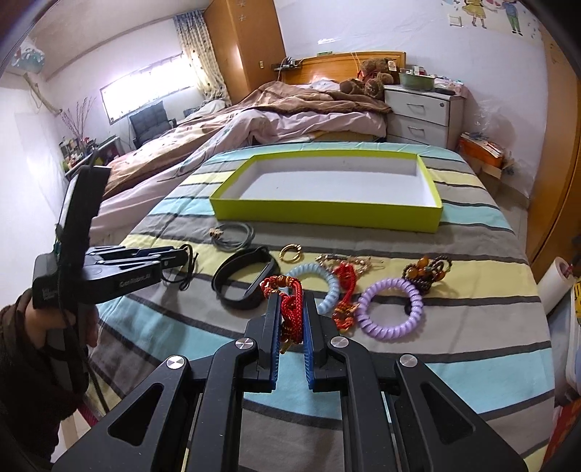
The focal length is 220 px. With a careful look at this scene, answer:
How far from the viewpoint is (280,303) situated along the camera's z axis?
0.107 meters

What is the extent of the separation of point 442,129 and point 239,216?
1.161 meters

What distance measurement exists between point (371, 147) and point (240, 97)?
2454 millimetres

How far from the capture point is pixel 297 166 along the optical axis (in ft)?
1.195

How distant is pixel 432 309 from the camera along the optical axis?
150 mm

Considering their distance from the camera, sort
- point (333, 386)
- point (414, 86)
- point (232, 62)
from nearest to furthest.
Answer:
point (333, 386)
point (414, 86)
point (232, 62)

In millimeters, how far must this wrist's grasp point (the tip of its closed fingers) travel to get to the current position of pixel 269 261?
78

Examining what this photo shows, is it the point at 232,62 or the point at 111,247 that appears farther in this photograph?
the point at 232,62

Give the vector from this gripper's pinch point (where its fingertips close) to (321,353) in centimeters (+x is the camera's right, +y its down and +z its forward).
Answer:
(1.0, 0.1, -6.0)

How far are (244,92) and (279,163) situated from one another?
2.312m

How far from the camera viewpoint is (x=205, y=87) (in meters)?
2.182

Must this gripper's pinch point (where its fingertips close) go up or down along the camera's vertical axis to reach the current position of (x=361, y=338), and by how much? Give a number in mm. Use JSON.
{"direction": "down", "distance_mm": 33}

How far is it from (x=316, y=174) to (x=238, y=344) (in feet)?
1.015

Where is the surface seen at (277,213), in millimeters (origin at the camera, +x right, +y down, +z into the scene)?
(-12, -35, 256)

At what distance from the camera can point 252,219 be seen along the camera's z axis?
27.5cm

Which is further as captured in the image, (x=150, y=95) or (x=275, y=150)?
(x=150, y=95)

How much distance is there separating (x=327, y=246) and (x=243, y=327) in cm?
11.5

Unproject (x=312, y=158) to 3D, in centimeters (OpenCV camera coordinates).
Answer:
(3.8, -14.1, 35.0)

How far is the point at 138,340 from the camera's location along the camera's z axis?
6.71 inches

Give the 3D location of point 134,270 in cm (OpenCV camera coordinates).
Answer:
(-12.3, 2.1, 14.7)

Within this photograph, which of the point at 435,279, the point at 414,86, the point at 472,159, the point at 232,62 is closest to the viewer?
the point at 435,279

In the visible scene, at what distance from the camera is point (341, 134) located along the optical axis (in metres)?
0.987

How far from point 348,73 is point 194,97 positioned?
6.419 feet

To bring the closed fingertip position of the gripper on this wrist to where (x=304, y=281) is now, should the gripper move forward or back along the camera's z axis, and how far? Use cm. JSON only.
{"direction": "forward", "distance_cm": 7.0}

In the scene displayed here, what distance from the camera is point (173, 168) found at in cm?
64.8

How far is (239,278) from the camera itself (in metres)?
0.215

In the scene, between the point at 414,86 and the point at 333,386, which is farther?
the point at 414,86
